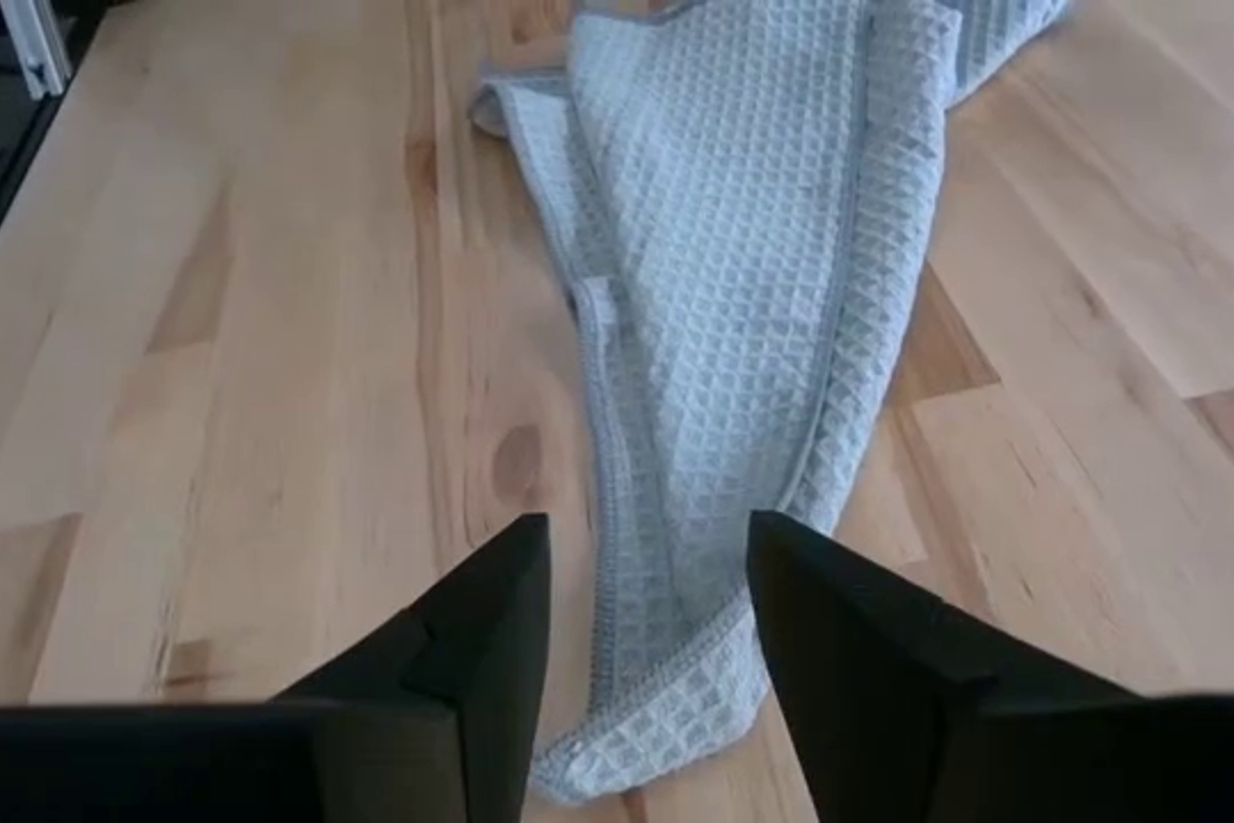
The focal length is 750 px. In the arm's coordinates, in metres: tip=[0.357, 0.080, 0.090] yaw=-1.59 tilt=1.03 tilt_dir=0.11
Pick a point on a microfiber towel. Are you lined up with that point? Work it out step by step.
Microfiber towel: pixel (725, 140)
Spot straight below the gripper: (710, 693)
Error right in the picture ~ 0.025 m
Error up in the picture ~ 0.215 m
Picture right, in the arm's axes = (cos(yaw), sin(yaw)) = (cos(-1.59), sin(-1.59)) = (-0.019, -1.000)
Picture up, in the arm's axes = (-sin(yaw), cos(yaw)) = (1.000, -0.019)
Move = error right * picture right + error up * picture up = 0.025 * (-0.019, -1.000) + 0.215 * (1.000, -0.019) = (0.215, -0.029) m
Goal = tip + move = (0.357, 0.080) + (0.215, -0.029) = (0.572, 0.051) m
Distance to move = sqrt(0.215**2 + (-0.029)**2) = 0.217 m
Lined up (within 0.02 m)? 0.217 >= 0.02, so no
